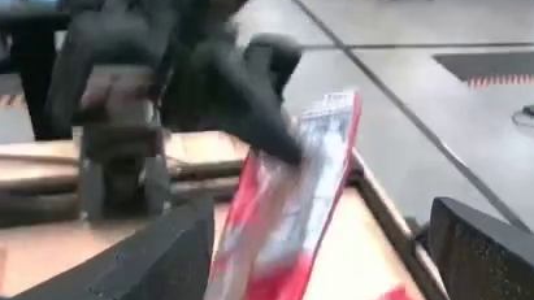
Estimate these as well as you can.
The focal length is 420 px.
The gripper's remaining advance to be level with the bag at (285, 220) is 6.9 centimeters.
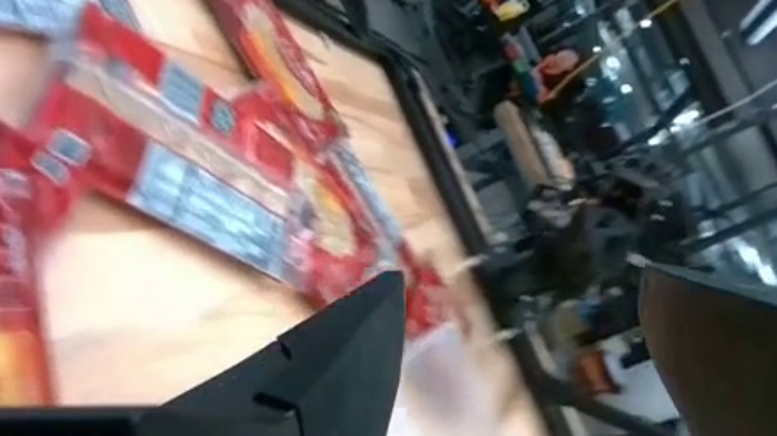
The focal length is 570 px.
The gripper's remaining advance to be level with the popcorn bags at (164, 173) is 20.2 centimeters.
